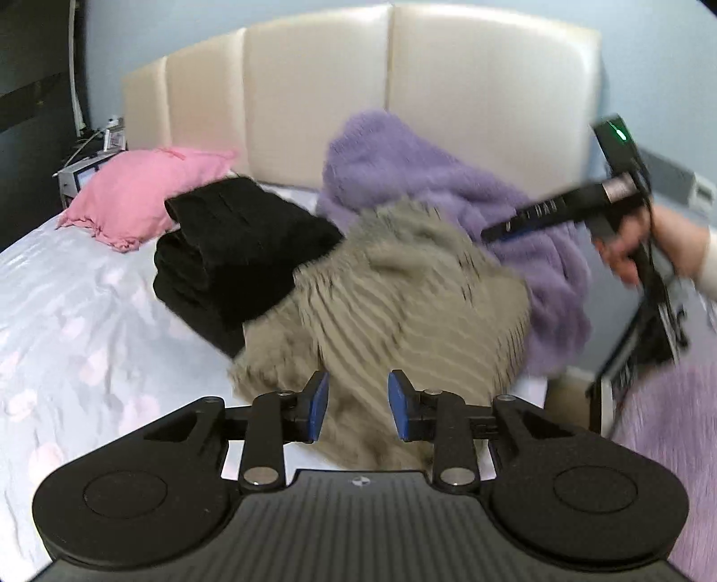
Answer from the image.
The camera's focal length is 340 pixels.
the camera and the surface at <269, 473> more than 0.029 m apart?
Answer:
yep
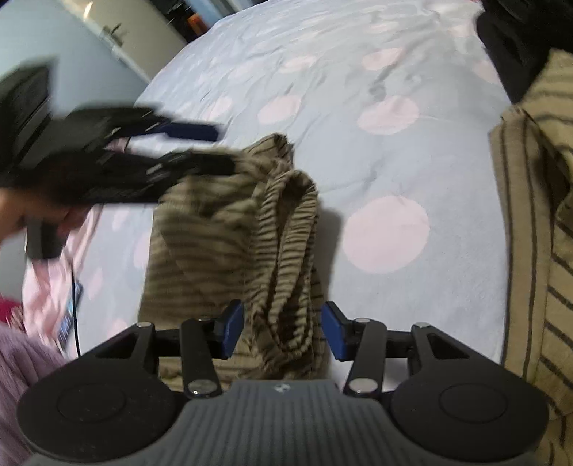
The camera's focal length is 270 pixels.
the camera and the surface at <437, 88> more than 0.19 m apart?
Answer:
yep
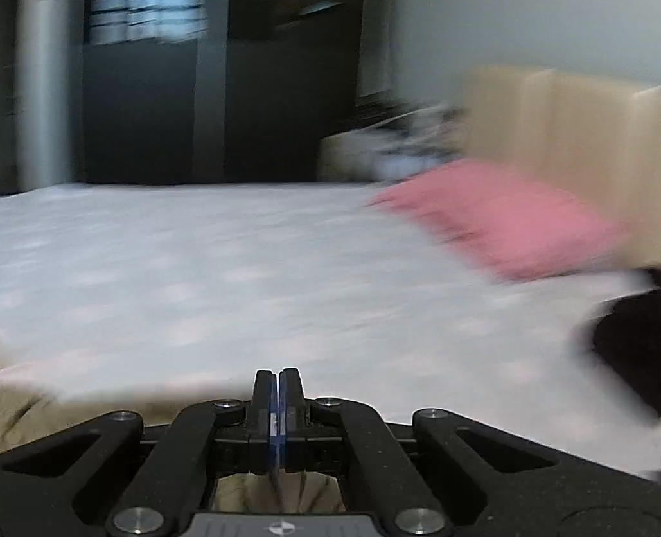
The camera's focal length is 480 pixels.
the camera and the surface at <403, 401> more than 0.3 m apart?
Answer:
yep
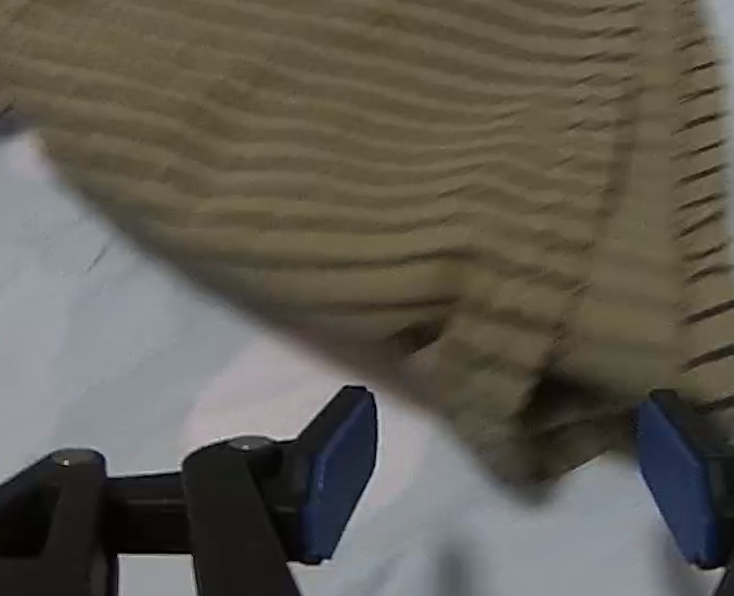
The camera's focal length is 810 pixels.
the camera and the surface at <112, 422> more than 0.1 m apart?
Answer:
yep
